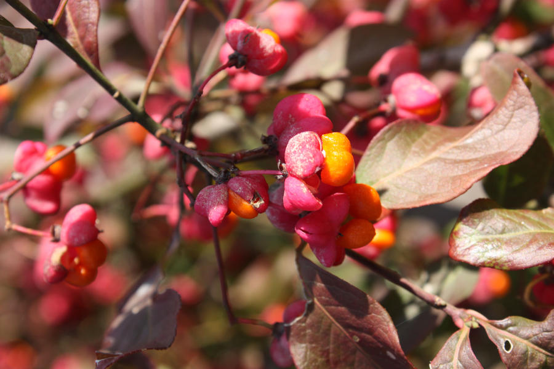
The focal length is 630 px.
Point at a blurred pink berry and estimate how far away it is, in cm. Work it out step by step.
Location: (255, 48)
Edges: (225, 24), (280, 68)
Span in the image = √((280 - 225)² + (68 - 24)²) = 70 px
True span ≈ 1.2 cm
Depth = focal length × true span / span in the image = 630 × 1.2 / 70 = 10.8 cm
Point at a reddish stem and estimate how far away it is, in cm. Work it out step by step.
Location: (197, 99)
Edges: (179, 142), (229, 59)
Span in the image = √((229 - 179)² + (142 - 59)²) = 97 px
True span ≈ 1.6 cm
Depth = focal length × true span / span in the image = 630 × 1.6 / 97 = 10.4 cm
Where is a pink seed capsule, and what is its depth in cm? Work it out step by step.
Location: (416, 97)
Edges: (396, 79), (437, 116)
Span in the image = √((437 - 396)² + (116 - 79)²) = 55 px
True span ≈ 1.1 cm
Depth = focal length × true span / span in the image = 630 × 1.1 / 55 = 12.6 cm
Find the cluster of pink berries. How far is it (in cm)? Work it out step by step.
Location: (74, 249)
Edges: (64, 280), (90, 205)
Span in the image = √((90 - 64)² + (280 - 205)²) = 79 px
True span ≈ 1.4 cm
Depth = focal length × true span / span in the image = 630 × 1.4 / 79 = 11.2 cm
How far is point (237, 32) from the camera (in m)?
0.105
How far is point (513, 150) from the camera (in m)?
0.100
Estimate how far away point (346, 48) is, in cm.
15.2
